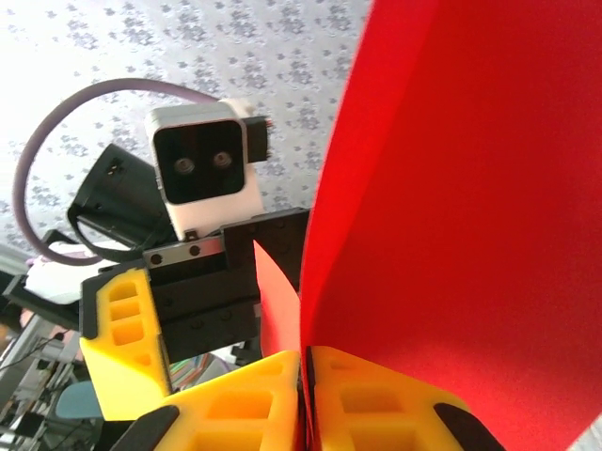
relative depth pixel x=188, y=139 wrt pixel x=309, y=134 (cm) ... -56.8
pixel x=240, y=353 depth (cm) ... 48.5
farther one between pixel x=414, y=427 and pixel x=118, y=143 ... pixel x=118, y=143
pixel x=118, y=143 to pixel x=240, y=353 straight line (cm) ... 44.7
